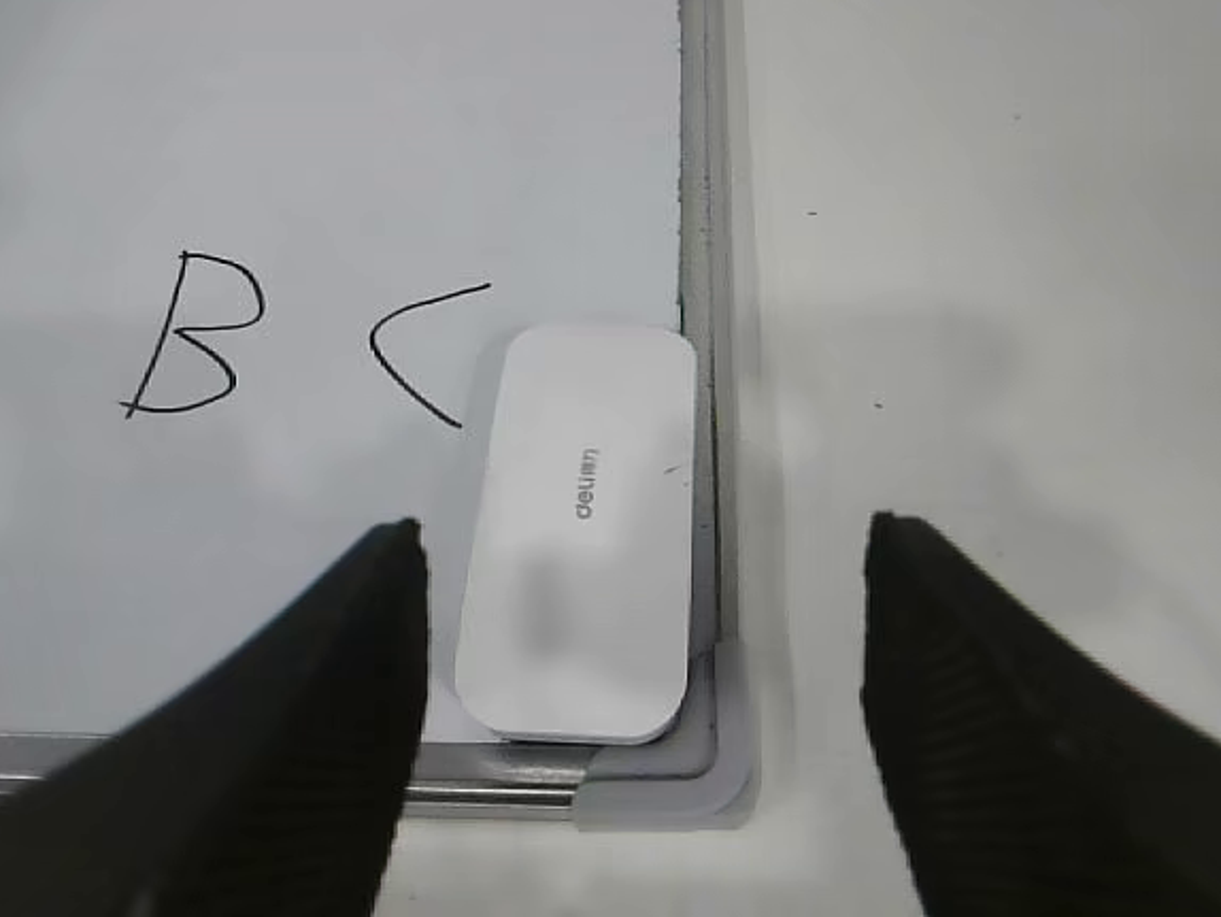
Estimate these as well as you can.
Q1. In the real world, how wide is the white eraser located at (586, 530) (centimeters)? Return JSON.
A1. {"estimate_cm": 6.2}

